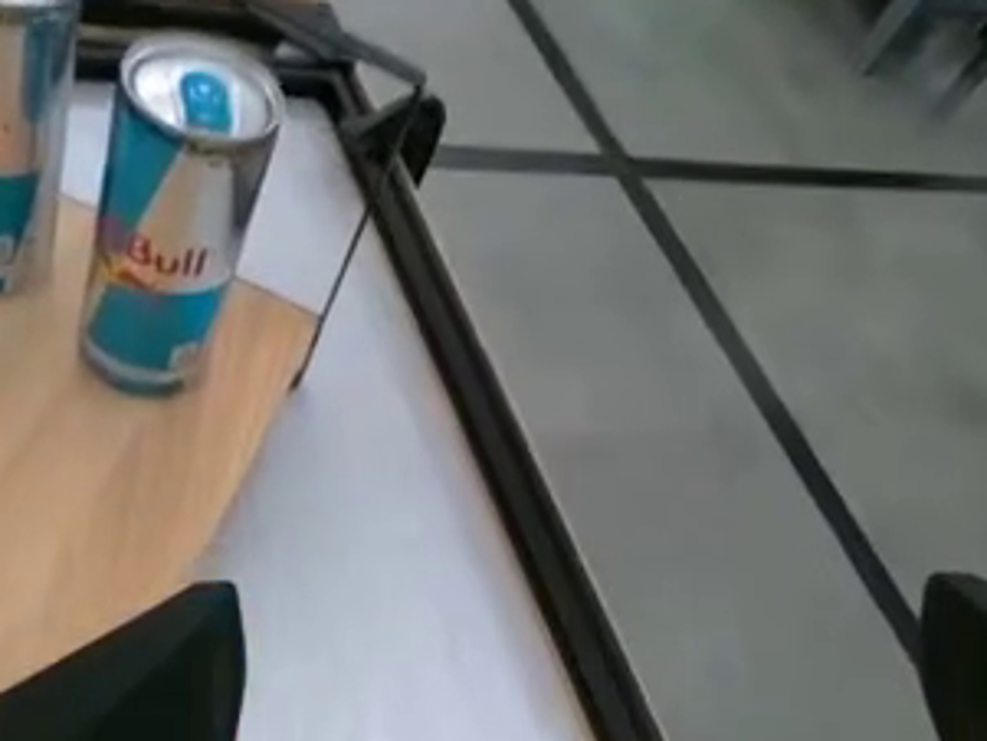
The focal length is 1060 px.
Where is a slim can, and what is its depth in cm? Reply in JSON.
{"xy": [195, 100], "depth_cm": 33.9}
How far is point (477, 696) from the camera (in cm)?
46.6
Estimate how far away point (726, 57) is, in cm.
292.5
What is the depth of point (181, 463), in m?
0.415
